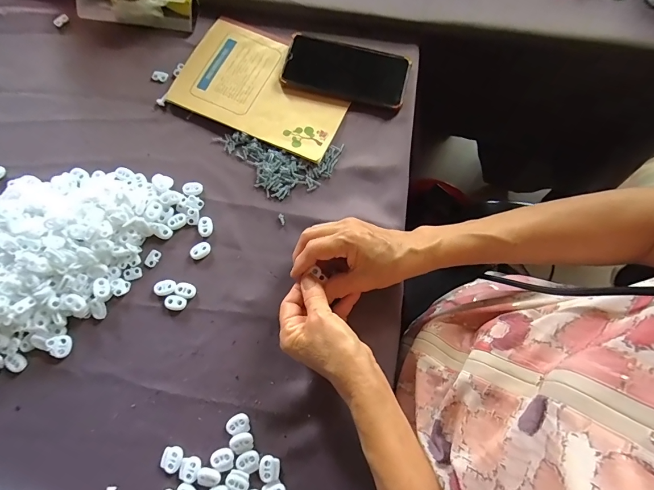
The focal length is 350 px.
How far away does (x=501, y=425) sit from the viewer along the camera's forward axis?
262 mm

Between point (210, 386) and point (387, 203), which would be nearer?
point (210, 386)

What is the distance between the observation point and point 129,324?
370 millimetres

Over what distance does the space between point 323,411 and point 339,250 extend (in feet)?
0.539

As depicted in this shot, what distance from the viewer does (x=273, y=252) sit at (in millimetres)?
390

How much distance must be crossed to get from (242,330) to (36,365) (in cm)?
21.6

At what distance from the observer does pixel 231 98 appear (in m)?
0.429

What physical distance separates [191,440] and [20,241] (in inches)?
10.71

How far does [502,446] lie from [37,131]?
0.587 metres

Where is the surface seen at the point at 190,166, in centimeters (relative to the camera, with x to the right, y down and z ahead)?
(-16.3, -9.4, 41.4)

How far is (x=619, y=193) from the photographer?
1.032 feet

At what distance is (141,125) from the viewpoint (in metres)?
0.431

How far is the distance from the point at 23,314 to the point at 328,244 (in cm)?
32.1

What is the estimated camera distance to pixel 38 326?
0.360m

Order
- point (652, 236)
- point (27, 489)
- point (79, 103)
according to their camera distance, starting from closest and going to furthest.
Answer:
point (652, 236)
point (27, 489)
point (79, 103)

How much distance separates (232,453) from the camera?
336 millimetres

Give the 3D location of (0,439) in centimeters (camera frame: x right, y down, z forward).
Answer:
(-32.3, 19.2, 34.5)

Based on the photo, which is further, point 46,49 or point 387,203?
point 46,49

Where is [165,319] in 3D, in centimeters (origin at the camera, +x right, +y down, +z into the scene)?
(-17.2, 7.9, 37.0)

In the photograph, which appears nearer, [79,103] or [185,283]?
[185,283]

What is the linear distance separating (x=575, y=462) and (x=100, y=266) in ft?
1.410

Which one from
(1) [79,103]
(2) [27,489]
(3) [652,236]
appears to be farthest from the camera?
(1) [79,103]

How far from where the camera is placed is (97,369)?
360 mm
